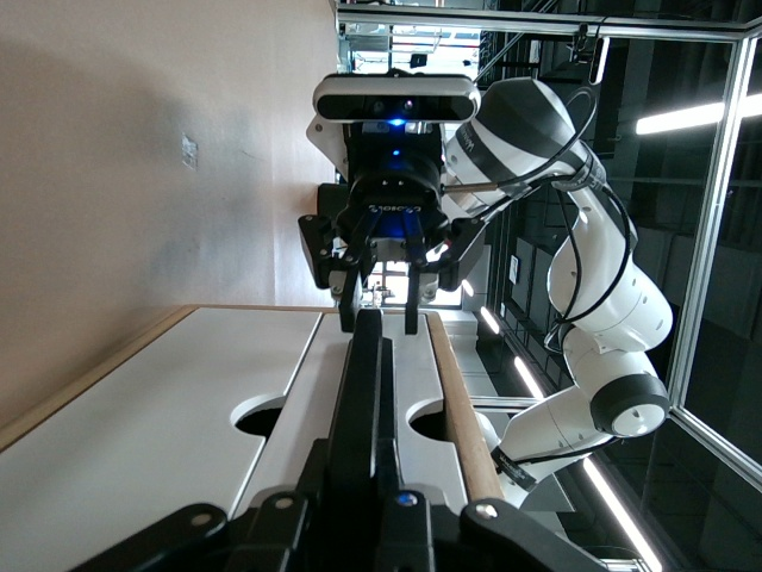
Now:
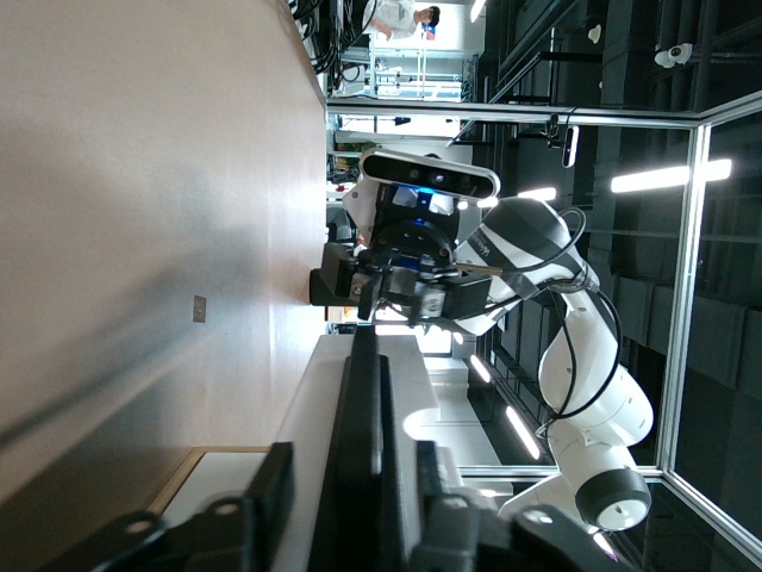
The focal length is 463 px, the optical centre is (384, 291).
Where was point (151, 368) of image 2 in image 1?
[131, 187]
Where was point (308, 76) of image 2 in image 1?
out of view
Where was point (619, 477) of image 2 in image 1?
[638, 381]
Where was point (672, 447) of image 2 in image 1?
[683, 386]
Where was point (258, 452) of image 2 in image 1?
[255, 309]
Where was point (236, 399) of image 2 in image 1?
[235, 277]
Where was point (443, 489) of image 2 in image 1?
on the gripper
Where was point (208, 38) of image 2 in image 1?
out of view
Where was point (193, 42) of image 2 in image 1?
out of view
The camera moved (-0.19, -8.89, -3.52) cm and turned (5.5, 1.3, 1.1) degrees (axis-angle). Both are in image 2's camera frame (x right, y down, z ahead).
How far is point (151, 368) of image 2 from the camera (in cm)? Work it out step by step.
In image 1: (131, 187)
Lens distortion: small
Without the rotation = (131, 187) rotated by (-5.5, -1.3, -1.1) degrees = (120, 237)
Shift in y = 237 - 368 = -131 px
Pixels from centre = 237 - 291 = -54 px
Depth = (focal length * move down - pixels from centre * move ahead) / shift = (463 * (-8.89) - (-54) * (-3.52)) / (-131) = (-4116.07 - 190.08) / (-131) = -4306.15 / (-131) = 32.9 cm
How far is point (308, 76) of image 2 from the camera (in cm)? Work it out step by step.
In image 1: out of view, so can't triangulate
Estimated depth ≈ 106.1 cm
